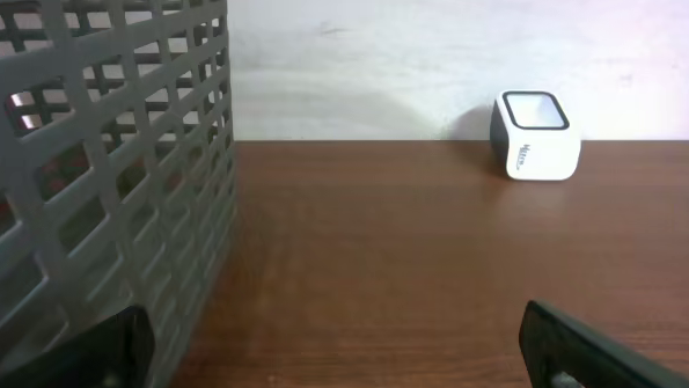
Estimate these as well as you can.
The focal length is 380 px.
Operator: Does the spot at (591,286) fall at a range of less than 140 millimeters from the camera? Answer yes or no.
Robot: no
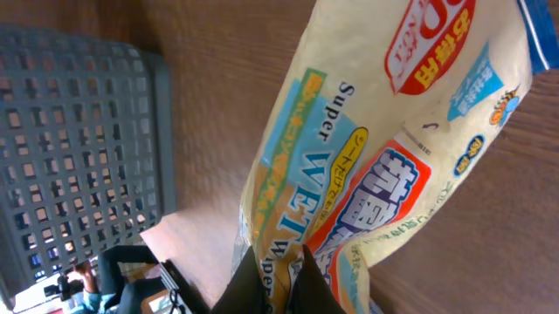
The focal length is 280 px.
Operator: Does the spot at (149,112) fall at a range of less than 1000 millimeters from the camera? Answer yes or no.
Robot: yes
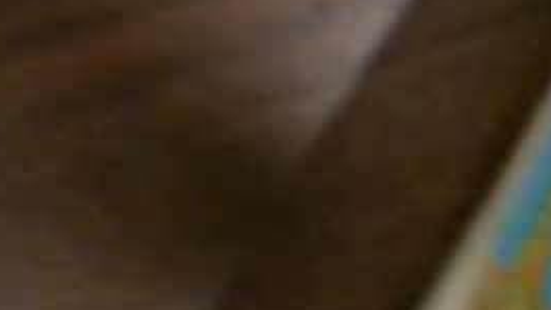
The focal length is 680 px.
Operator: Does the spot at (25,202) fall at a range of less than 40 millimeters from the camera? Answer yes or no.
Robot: no
